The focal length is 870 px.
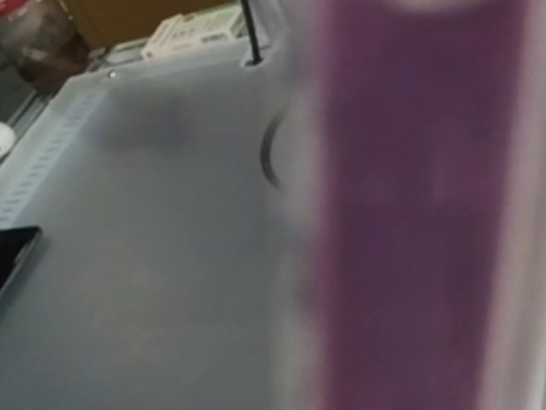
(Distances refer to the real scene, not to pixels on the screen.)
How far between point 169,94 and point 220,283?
0.27 meters

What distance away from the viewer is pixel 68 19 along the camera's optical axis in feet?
2.90

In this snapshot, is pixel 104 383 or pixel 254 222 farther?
pixel 254 222

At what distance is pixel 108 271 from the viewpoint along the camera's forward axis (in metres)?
0.58

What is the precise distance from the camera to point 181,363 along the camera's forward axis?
48.2 cm

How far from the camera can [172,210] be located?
604 mm

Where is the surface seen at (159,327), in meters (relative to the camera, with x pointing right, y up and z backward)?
(-0.068, -0.072, -0.513)

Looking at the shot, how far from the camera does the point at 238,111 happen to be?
26.45 inches

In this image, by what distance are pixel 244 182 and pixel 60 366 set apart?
6.79 inches

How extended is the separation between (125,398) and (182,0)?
3.668 ft

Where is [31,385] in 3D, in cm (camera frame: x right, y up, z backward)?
(-14.9, -11.1, -52.5)

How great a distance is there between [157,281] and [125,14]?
110.8 centimetres

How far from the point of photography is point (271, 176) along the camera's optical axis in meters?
0.58

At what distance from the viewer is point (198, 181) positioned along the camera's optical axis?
2.033ft

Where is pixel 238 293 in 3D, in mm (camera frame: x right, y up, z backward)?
(-20, -52, -507)

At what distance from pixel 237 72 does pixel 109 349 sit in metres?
0.29

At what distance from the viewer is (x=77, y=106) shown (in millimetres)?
817

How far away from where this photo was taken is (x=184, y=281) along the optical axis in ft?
1.76

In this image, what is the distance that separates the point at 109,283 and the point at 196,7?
1.00m

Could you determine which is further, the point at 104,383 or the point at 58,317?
the point at 58,317
